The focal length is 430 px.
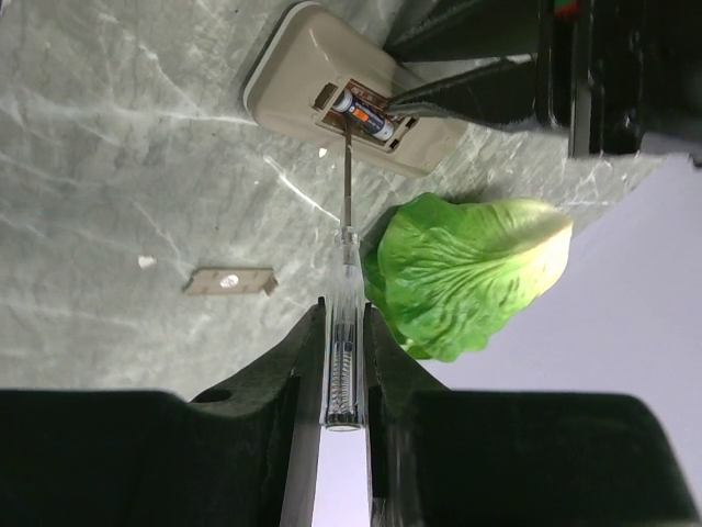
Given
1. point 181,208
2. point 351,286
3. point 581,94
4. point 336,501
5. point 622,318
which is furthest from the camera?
point 336,501

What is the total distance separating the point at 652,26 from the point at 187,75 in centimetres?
14.8

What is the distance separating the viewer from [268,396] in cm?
7.4

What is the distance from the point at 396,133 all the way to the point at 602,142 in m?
0.11

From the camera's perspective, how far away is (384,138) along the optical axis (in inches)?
8.22

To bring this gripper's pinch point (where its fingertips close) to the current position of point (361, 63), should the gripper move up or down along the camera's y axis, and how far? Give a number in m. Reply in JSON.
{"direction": "up", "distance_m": 0.096}

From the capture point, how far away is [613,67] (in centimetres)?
11.7

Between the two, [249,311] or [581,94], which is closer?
[581,94]

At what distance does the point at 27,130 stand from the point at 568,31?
17.4 centimetres

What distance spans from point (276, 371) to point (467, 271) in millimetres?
231

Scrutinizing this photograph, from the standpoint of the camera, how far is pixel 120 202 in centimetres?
18.3

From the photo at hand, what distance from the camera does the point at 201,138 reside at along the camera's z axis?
17.9 centimetres

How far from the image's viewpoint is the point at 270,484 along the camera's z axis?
6.4cm

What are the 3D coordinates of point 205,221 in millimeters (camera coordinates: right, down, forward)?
(-78, -20, 219)

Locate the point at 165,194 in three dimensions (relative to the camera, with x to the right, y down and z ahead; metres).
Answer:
(-0.087, -0.030, 0.192)

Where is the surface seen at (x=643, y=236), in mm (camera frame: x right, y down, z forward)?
(428, -37, 643)

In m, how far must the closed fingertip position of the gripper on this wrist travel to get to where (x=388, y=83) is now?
0.10

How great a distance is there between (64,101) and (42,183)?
0.04 m

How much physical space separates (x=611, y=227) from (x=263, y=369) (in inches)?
28.30

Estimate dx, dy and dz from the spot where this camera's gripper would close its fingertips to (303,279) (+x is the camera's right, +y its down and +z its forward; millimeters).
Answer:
(-36, -5, 171)

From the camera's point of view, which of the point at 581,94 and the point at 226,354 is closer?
the point at 581,94

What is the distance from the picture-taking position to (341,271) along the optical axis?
0.15 metres

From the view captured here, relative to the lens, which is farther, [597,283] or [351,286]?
[597,283]

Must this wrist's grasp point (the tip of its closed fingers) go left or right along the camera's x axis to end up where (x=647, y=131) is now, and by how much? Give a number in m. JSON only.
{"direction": "right", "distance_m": 0.086}

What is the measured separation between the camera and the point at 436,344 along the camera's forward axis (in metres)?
0.31

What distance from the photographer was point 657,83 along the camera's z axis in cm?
12.0

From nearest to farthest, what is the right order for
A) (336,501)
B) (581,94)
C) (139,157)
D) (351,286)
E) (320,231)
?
(581,94)
(351,286)
(139,157)
(320,231)
(336,501)
